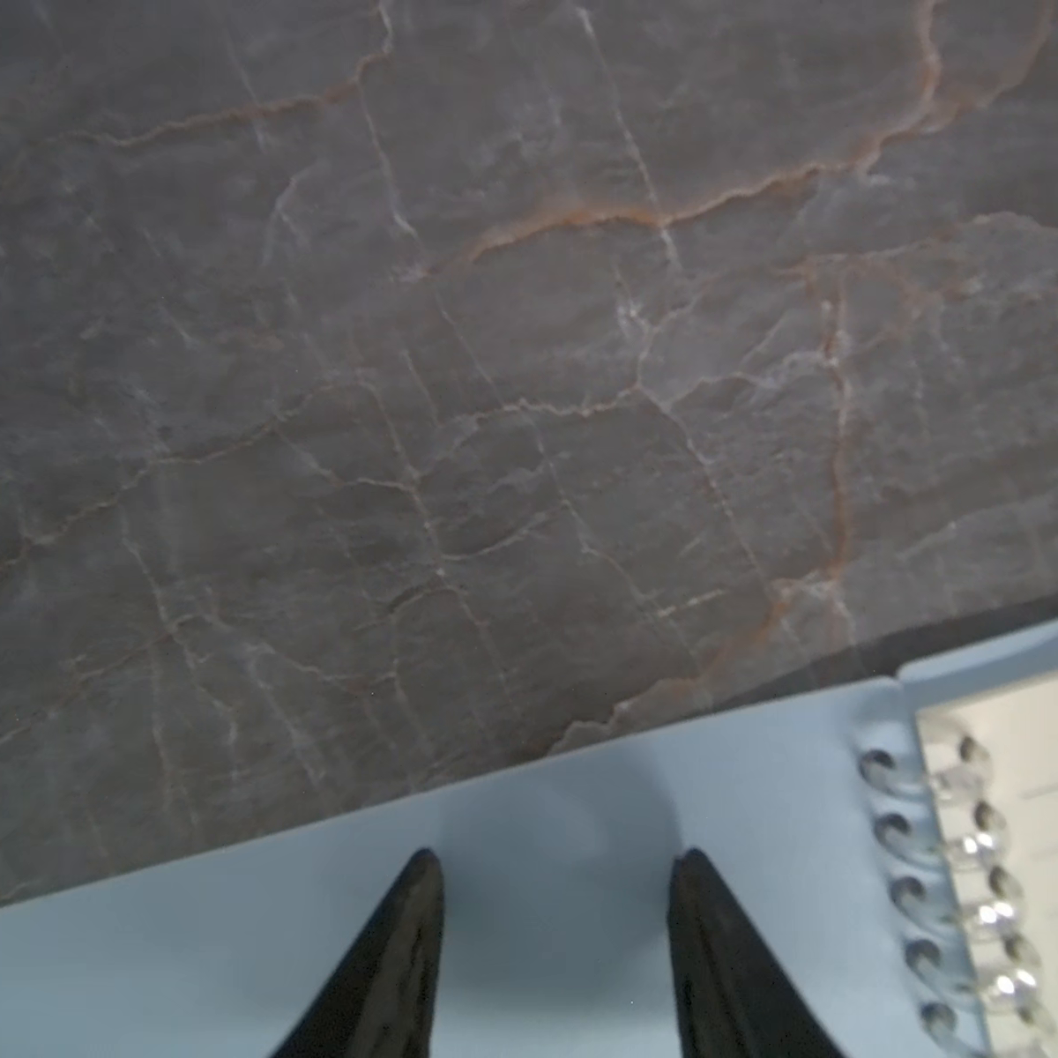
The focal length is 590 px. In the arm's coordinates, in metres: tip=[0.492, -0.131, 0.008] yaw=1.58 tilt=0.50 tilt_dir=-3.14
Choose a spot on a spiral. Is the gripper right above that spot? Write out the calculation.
Spiral: pixel (937, 879)
Going straight down, the gripper lands at: (560, 862)
Gap right in the image: about 0.062 m
Gap up in the image: about -0.003 m
Image right, in the arm's axes = (cos(yaw), sin(yaw)) = (cos(1.58), sin(1.58)) = (-0.009, 1.000)
Image up, in the arm's axes = (-sin(yaw), cos(yaw)) = (-1.000, -0.009)
Move = gap right * image right + gap up * image up = 0.062 * (-0.009, 1.000) + (-0.003) * (-1.000, -0.009) = (0.002, 0.062) m
Target = tip + move = (0.492, -0.131) + (0.002, 0.062) = (0.494, -0.069) m
Length of the move = sqrt(0.002^2 + 0.062^2) = 0.062 m
Lined up (within 0.02 m)? 0.062 >= 0.02, so no
